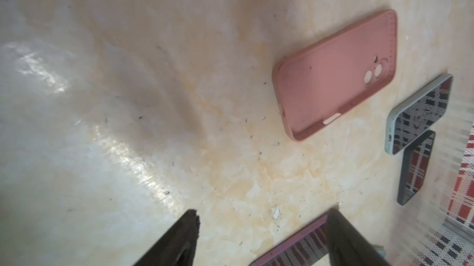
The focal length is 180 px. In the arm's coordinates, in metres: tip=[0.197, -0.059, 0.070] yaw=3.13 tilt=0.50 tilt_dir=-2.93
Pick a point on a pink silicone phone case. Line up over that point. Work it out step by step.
Pink silicone phone case: at (321, 87)
Where the gripper would land: (221, 158)
Gap right in the image ≈ 0.098 m
Gap up in the image ≈ 0.045 m
Image right, in the arm's axes = (cos(yaw), sin(yaw)) = (cos(3.13), sin(3.13)) = (-1.000, 0.012)
Image up, in the arm's axes = (-sin(yaw), cos(yaw)) = (-0.012, -1.000)
Move = gap right × image right + gap up × image up = 0.098 × (-1.000, 0.012) + 0.045 × (-0.012, -1.000) = (-0.099, -0.044) m
Target = tip + move = (0.197, -0.059) + (-0.099, -0.044) = (0.098, -0.103) m
Distance to move = √((-0.099)² + (-0.044)²) = 0.108 m
Lined up before moving (within 0.02 m)? 0.108 ≥ 0.02, so no
